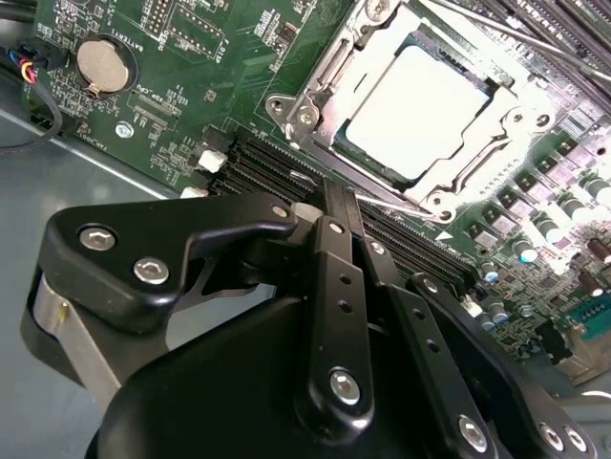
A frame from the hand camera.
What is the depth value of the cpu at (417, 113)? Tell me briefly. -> Looks like 14.8 centimeters.
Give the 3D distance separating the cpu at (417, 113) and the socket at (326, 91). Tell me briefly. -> Looks like 3.7 centimeters.
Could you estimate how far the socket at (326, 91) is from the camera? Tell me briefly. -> Depth: 14.8 centimeters.
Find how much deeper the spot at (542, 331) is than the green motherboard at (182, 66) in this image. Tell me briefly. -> Estimated 6.5 centimeters.
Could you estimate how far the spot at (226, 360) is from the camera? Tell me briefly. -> Somewhere near 6.6 centimeters.
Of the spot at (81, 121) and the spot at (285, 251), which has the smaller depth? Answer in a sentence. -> The spot at (285, 251) is closest.
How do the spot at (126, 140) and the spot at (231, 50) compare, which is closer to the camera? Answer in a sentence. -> The spot at (231, 50) is in front.
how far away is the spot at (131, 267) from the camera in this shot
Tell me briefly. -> Close to 7.1 centimeters.
